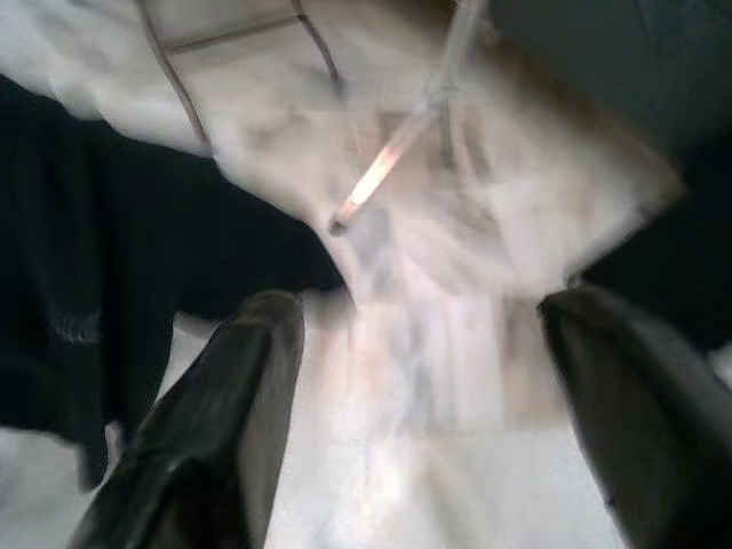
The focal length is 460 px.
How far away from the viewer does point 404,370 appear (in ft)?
2.880

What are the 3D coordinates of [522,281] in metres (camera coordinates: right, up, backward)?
(0.348, -0.034, -1.037)

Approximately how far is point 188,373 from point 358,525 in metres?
0.795

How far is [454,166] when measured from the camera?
114.7 centimetres

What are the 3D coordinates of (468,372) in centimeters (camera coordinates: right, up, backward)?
(19.8, -20.8, -90.7)

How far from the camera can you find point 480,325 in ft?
3.146

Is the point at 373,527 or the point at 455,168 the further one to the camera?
the point at 455,168

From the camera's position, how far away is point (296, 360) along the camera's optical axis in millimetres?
96

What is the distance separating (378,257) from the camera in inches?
37.84

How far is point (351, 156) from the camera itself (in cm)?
105.7

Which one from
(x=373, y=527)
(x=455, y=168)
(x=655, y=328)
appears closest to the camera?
(x=655, y=328)

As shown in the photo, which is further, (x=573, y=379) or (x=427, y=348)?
(x=427, y=348)

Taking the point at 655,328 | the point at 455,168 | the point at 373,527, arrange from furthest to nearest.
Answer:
the point at 455,168 > the point at 373,527 > the point at 655,328

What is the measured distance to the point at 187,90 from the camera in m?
1.000

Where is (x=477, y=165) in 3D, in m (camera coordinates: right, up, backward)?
(0.280, 0.259, -1.174)

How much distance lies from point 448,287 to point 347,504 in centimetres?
46.2

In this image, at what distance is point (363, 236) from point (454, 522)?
0.562 meters

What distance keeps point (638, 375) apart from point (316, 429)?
78.8cm

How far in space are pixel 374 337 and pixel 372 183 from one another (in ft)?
1.170

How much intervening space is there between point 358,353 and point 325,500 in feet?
0.835

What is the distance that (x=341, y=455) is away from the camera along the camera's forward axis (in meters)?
0.791

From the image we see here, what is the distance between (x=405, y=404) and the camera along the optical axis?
852mm

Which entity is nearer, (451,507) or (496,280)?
(451,507)
